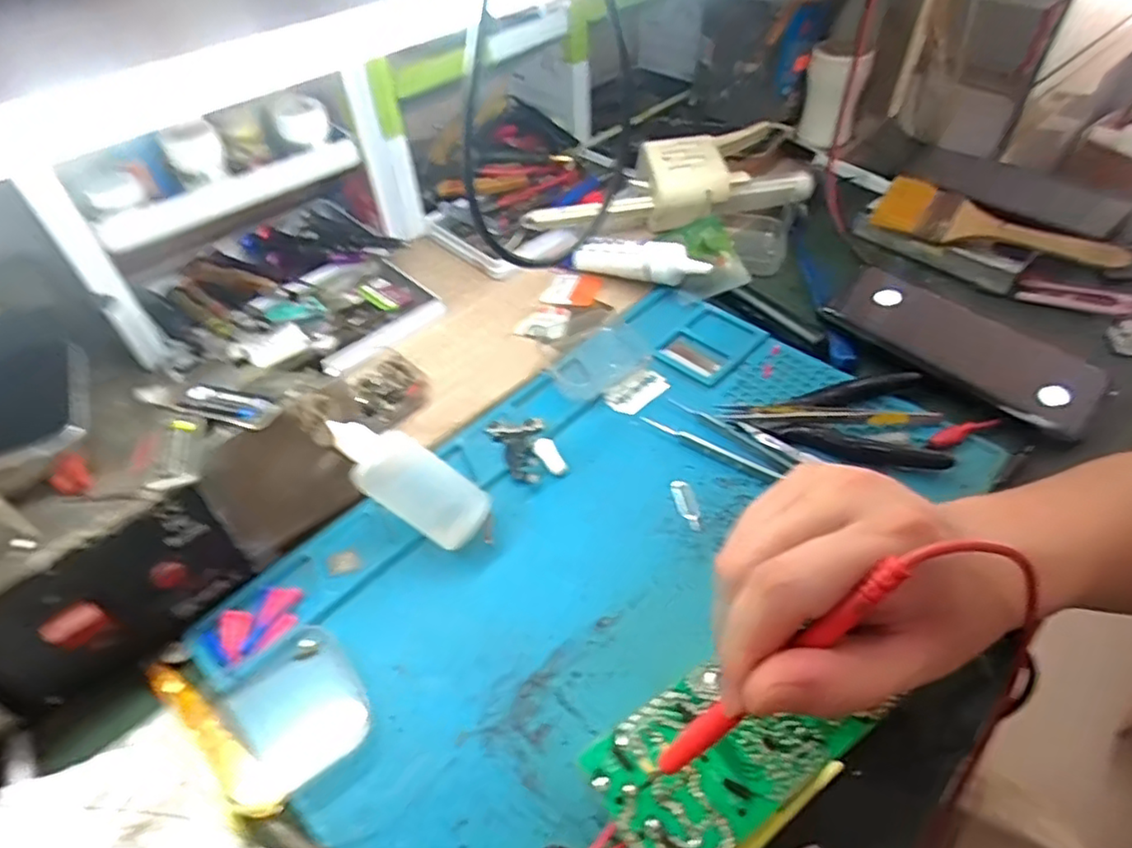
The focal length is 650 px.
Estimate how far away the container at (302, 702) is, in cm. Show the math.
Endpoints: (245, 777), (366, 694)
True size ≈ 6.5 cm
Size in pixels = √((366 - 245)² + (777 - 694)²) = 147 px
Depth = focal length × true size / size in pixels = 650 × 6.5 / 147 = 28.7 cm
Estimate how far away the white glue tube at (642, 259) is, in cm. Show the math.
Endpoints: (578, 249), (711, 271)
True size ≈ 10.3 cm
Size in pixels = √((711 - 578)² + (271 - 249)²) = 135 px
Depth = focal length × true size / size in pixels = 650 × 10.3 / 135 = 49.6 cm
